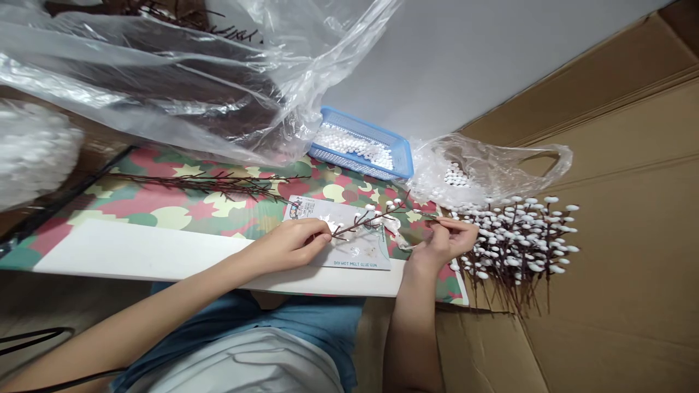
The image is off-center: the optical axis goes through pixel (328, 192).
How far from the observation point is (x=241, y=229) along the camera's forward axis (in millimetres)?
251

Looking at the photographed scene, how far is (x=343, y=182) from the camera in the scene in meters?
0.378

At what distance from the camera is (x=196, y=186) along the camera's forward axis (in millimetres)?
253

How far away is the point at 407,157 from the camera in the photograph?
1.429 ft

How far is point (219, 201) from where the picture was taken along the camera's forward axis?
10.24 inches

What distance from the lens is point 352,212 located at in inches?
13.20

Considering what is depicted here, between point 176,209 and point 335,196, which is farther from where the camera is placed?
point 335,196

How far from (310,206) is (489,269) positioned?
1.439 feet

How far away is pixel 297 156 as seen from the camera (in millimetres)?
244

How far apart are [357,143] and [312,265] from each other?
0.384m

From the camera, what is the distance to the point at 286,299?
16.66 inches

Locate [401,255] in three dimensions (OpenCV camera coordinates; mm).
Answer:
(141, 161, 329)

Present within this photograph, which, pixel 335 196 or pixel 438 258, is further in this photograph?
pixel 335 196

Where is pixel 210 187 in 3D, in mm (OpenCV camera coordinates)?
(-180, -11, 259)

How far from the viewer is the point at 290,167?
34.2 cm

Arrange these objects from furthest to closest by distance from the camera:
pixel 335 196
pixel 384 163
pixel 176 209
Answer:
1. pixel 384 163
2. pixel 335 196
3. pixel 176 209

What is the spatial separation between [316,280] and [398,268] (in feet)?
0.520

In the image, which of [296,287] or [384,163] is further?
[384,163]

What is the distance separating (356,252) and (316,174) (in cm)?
21.3

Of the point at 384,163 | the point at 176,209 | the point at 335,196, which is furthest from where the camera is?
the point at 384,163

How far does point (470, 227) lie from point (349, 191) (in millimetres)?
214

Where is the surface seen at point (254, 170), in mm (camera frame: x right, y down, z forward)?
(-136, -55, 312)

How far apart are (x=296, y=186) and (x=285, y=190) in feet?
0.081
